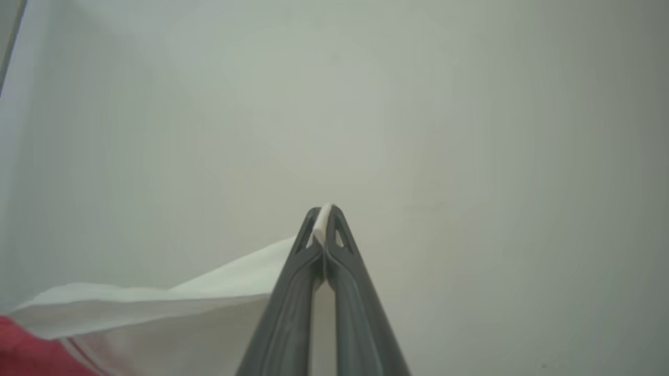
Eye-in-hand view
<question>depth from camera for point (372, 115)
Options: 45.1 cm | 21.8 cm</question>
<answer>45.1 cm</answer>
